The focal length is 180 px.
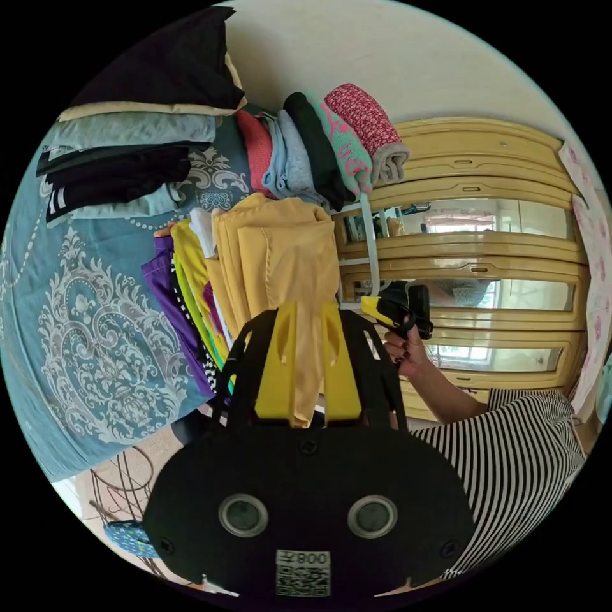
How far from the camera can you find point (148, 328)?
1.312 ft

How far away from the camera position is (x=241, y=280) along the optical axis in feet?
0.925

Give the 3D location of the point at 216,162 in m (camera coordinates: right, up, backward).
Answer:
(-0.356, 0.580, -0.498)

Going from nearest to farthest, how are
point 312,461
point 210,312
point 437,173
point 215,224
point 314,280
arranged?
point 312,461 → point 215,224 → point 210,312 → point 314,280 → point 437,173

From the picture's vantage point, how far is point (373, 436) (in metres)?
0.049

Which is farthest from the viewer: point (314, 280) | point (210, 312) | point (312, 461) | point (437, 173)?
point (437, 173)

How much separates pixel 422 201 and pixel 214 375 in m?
1.338

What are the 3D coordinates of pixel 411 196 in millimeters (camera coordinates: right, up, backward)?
(626, 692, -840)

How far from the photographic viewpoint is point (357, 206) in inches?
35.65

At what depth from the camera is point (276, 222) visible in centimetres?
32.5

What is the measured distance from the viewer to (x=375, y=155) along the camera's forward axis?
466 mm

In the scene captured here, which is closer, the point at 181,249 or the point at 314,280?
the point at 181,249

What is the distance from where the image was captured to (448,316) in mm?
968

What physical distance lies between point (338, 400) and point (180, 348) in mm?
593

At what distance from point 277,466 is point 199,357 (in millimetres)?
525

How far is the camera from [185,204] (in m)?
0.450

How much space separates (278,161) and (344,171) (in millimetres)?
256

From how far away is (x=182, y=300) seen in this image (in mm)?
421

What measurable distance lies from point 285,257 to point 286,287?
6.0 centimetres

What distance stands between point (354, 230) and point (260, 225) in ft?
3.928

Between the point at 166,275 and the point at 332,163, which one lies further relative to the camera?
the point at 332,163

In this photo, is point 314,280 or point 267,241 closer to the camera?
point 267,241

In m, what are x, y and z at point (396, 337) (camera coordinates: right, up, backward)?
(0.158, -0.047, -0.295)
